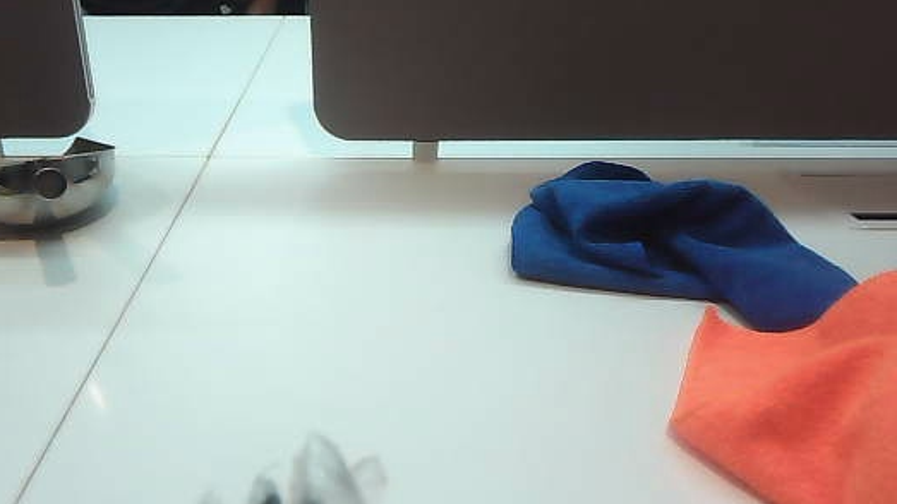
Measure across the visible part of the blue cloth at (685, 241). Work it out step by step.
Physical size ≈ 7.9 cm
Edge pixels: (673, 297), (699, 180)
Size in the image = √((699 − 673)² + (297 − 180)²) = 120 px
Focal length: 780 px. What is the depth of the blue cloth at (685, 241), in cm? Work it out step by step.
Depth = focal length × physical size ÷ size in the image = 780 × 7.9 ÷ 120 = 51.4 cm
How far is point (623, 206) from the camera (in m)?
0.51
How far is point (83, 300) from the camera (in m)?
0.49
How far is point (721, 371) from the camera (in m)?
0.41
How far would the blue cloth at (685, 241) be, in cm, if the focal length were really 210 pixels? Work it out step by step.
Depth = focal length × physical size ÷ size in the image = 210 × 7.9 ÷ 120 = 13.8 cm
